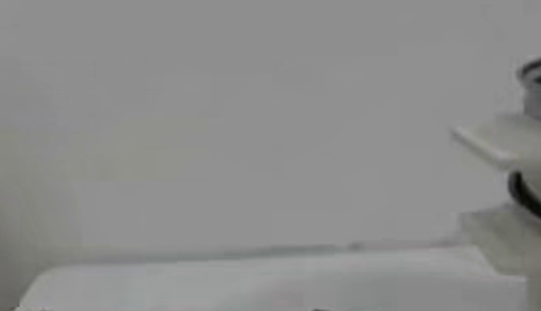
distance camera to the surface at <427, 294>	622 mm
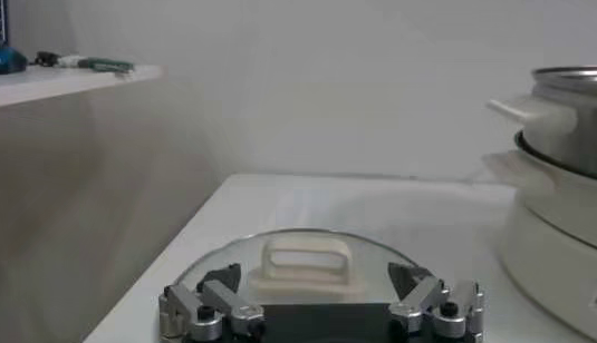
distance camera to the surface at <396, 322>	155 mm
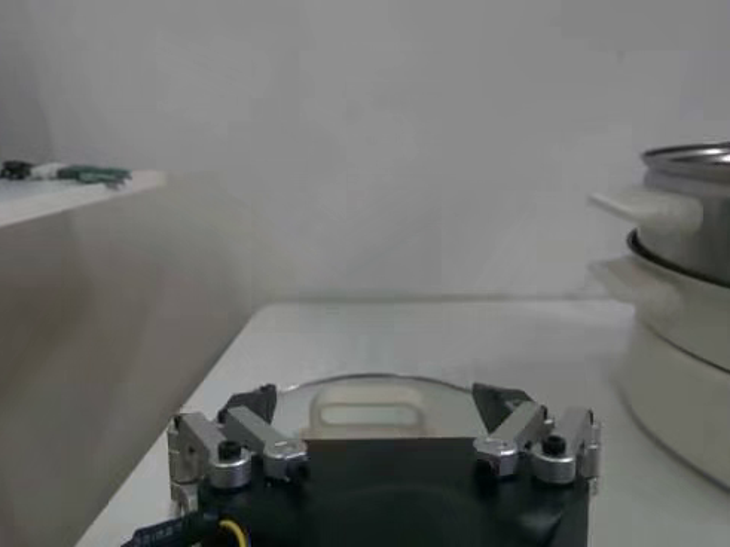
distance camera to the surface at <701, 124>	622 mm
